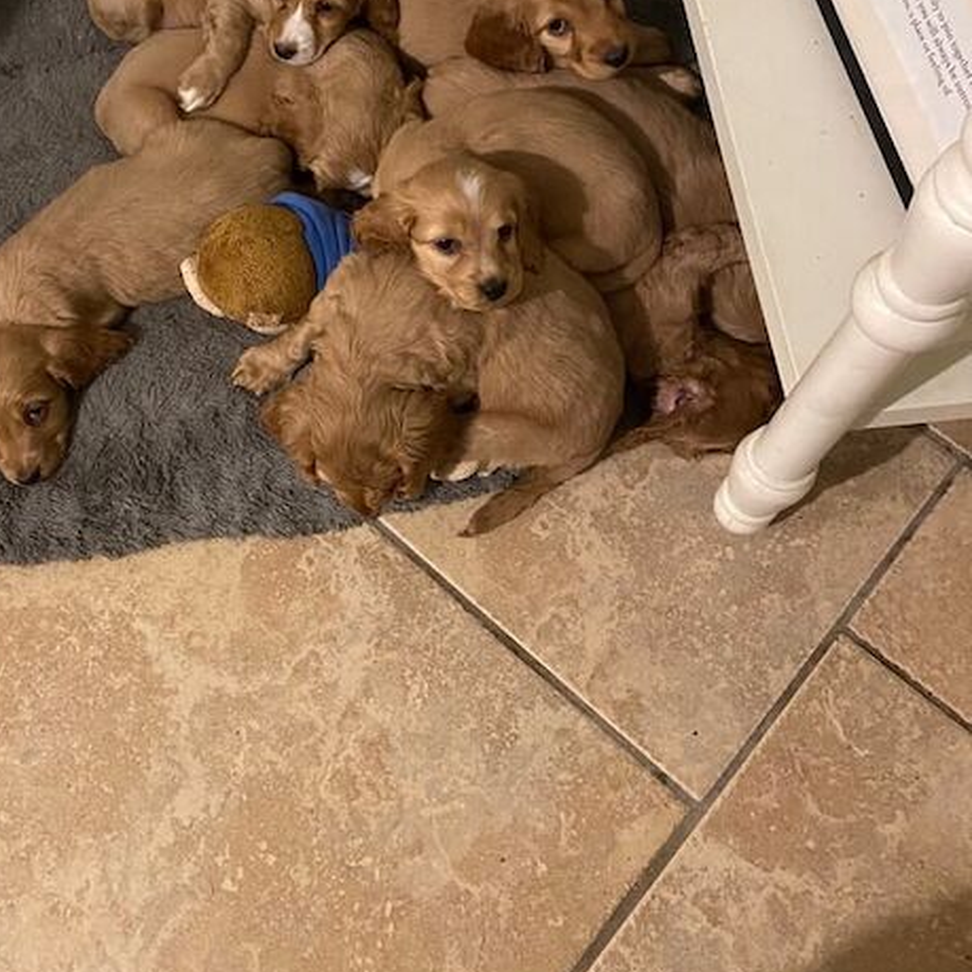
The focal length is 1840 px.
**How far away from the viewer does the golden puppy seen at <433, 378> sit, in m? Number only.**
1.31

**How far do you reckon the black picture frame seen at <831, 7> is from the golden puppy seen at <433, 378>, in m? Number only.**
0.39

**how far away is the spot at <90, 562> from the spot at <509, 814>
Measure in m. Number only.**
0.37

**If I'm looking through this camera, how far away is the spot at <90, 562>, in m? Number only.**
1.42

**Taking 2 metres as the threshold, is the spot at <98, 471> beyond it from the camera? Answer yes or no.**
no

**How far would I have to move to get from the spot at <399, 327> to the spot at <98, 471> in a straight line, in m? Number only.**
0.28

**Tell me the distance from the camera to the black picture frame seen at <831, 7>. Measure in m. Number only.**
1.31

